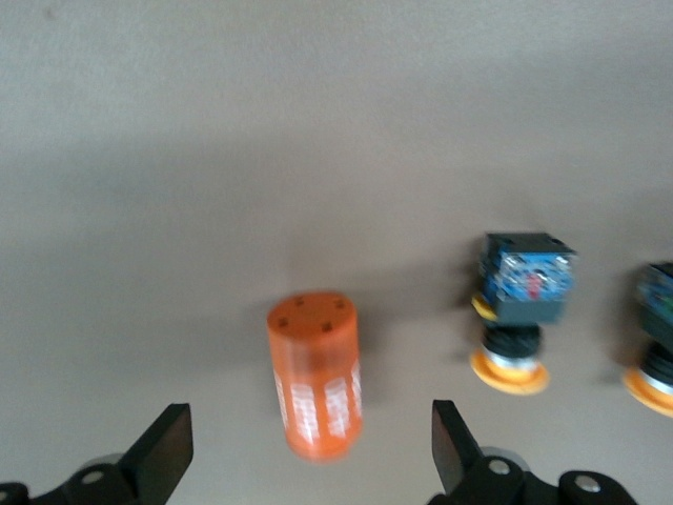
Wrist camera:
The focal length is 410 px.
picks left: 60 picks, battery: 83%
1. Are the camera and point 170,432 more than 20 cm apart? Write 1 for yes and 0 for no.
0
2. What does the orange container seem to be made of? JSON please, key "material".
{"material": "plastic"}
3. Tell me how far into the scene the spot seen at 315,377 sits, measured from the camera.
19.5 cm
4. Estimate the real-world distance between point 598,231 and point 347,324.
13.8 cm
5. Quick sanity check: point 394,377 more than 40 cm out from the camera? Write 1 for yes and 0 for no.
0
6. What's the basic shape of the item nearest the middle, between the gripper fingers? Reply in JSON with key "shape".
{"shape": "cylinder"}
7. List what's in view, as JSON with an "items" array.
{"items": ["orange cylindrical container with holes in its top", "device with a dark and blue patterned block on a yellow-orange round base", "second similar device, cut off at the right edge", "two black gripper fingers", "plain grey surface"]}
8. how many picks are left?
There are 60 picks left.
